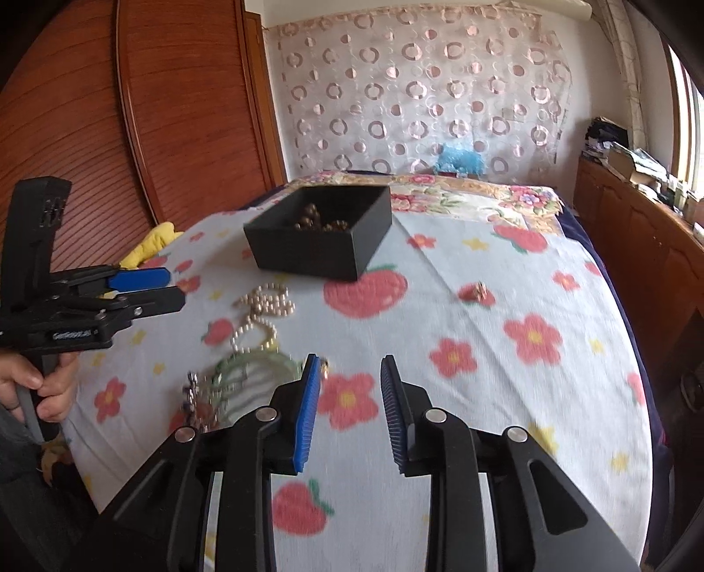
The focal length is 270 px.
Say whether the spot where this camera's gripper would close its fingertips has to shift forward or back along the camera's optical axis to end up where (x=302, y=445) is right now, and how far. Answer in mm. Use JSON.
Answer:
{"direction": "back", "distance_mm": 61}

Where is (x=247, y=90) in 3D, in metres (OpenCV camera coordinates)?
(-0.519, -1.040, 0.998)

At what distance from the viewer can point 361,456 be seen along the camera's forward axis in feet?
0.452

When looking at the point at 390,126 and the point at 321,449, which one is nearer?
the point at 321,449

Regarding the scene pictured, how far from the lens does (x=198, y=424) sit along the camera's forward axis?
152mm

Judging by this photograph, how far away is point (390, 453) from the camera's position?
5.38 inches

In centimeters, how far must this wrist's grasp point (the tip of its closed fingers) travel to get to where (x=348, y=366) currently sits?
6.1

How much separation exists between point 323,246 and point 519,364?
0.193 m

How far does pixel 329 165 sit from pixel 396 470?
2.365 m

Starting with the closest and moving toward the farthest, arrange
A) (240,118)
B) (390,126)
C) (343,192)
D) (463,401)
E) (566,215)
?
(463,401) < (343,192) < (566,215) < (240,118) < (390,126)

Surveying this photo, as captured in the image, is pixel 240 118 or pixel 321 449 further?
pixel 240 118

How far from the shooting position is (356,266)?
247 mm

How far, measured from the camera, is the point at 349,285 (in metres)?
0.259

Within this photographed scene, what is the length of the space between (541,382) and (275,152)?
8.168 feet

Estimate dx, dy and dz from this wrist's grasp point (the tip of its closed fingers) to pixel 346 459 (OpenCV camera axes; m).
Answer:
(-0.004, 0.058, 0.008)

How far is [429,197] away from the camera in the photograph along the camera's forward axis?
114.9 cm

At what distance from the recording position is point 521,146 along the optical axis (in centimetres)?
146.0

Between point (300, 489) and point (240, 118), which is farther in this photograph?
point (240, 118)

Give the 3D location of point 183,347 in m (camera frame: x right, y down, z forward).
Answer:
(-0.160, 0.049, 0.219)

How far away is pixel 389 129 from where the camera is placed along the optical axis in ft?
5.838

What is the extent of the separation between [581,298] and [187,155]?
123.7 centimetres

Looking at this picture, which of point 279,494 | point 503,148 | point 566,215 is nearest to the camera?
point 279,494

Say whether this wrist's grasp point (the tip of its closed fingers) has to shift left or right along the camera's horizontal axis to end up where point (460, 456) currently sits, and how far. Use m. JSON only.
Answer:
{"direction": "right", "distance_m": 0.027}

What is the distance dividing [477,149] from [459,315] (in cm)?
201.2

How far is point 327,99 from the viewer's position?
1.748m

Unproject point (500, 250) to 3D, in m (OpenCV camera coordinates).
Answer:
(0.172, -0.054, 0.277)

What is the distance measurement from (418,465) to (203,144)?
126.1cm
